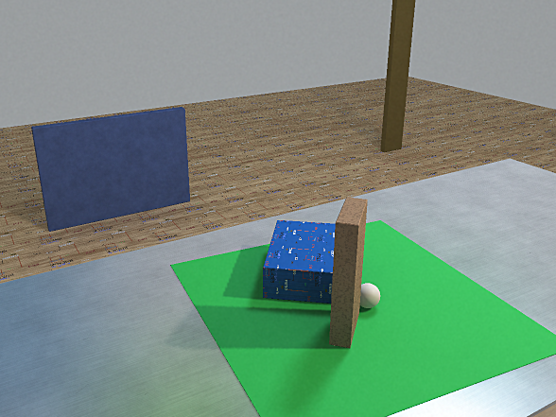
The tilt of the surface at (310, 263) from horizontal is 0 deg.
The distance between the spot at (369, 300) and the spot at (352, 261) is 12.6 cm.
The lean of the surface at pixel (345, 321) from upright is 0 deg.
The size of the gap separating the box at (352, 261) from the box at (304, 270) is 1.3 cm.
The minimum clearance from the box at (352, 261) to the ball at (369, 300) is 0.6 cm.
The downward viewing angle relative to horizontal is 24 deg.
